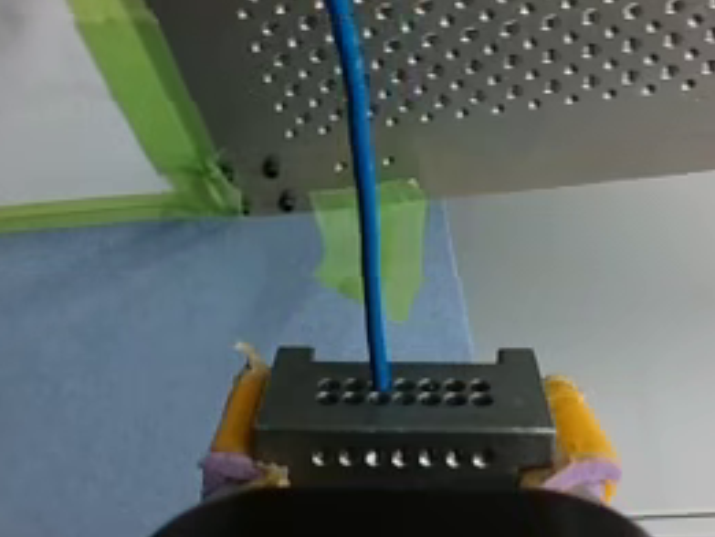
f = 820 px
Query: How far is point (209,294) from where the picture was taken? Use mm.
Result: 659 millimetres from the camera.
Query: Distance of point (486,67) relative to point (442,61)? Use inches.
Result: About 0.9 inches, straight-line.
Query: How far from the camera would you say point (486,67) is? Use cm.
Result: It's about 43.6 centimetres away.
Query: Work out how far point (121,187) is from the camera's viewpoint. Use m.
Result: About 0.541 metres.
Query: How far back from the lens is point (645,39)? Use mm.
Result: The depth is 414 millimetres.
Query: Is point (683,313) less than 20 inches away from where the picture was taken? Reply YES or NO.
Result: NO
